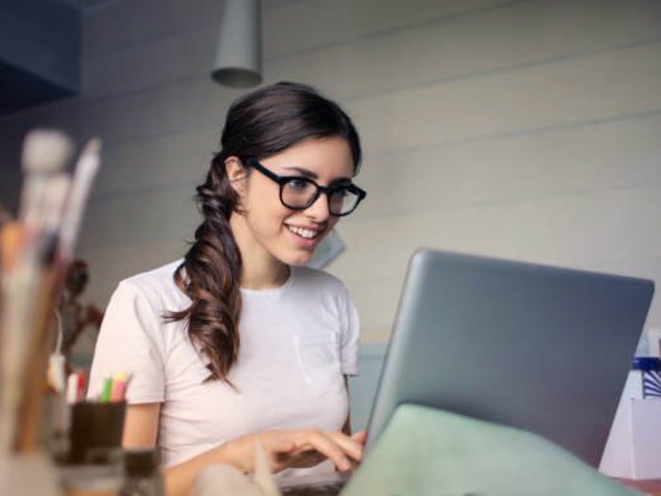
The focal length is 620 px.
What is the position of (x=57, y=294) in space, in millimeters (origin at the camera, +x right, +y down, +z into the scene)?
(-147, 25, 326)

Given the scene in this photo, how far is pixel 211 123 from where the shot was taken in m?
2.93

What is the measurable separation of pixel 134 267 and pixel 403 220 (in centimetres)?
141

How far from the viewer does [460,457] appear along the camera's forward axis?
1.79 ft

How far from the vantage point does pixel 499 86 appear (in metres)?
2.38

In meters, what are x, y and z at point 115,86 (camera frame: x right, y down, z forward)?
(-1.14, -0.85, 3.23)

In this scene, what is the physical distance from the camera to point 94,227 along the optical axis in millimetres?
3195

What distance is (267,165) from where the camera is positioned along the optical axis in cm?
121

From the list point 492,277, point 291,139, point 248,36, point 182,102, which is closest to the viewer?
point 492,277

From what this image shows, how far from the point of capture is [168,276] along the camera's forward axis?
4.05 feet

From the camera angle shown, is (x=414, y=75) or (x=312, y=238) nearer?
(x=312, y=238)

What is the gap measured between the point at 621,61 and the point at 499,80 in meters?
0.41

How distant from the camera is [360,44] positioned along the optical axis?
2648mm

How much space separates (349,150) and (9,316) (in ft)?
3.33

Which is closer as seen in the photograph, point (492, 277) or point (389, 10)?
point (492, 277)

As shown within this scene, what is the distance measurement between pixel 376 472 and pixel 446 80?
2.16m

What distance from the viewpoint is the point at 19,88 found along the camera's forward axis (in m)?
3.17

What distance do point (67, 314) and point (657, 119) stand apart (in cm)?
261

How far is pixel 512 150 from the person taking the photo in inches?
92.0

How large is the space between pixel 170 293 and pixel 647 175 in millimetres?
1700

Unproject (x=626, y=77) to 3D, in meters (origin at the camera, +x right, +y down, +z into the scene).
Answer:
(1.02, -0.59, 2.19)

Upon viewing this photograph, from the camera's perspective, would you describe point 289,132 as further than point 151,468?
Yes

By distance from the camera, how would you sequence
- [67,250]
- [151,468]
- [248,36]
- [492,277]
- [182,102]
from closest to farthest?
[67,250], [151,468], [492,277], [248,36], [182,102]
